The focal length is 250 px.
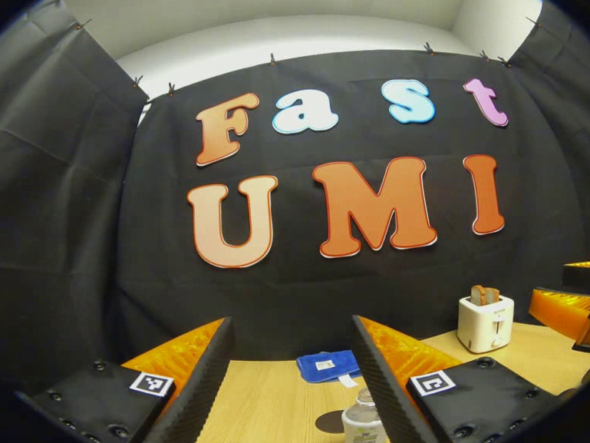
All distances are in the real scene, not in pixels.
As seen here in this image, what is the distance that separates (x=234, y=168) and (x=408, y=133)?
1.908ft

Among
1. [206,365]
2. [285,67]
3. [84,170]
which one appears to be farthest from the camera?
[285,67]

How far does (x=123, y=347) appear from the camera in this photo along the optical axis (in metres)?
0.560

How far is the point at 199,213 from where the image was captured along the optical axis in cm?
72.6

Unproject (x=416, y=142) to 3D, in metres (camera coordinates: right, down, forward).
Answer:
(0.389, -0.283, 0.678)

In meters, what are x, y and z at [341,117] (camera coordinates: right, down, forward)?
(0.156, -0.394, 0.741)

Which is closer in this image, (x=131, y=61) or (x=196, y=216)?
(x=196, y=216)

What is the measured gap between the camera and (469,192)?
632mm

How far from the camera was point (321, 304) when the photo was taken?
0.639 m

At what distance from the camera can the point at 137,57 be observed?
1045 millimetres

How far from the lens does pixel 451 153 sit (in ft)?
2.147

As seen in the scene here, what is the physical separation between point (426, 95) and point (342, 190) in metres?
0.568

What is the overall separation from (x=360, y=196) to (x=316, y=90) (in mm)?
501

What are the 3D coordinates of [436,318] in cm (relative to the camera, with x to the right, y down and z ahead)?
(43.9, 34.4, 61.6)

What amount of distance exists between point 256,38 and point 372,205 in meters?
1.259

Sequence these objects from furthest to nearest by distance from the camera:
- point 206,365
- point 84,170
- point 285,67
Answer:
point 285,67
point 84,170
point 206,365

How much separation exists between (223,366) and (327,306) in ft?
1.863

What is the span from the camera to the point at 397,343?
10.5cm

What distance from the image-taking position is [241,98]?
2.777 feet

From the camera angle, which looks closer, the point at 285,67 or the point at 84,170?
the point at 84,170

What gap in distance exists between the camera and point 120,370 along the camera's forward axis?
6.2 cm

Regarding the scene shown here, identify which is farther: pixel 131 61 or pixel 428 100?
pixel 131 61

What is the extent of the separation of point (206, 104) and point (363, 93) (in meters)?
0.636
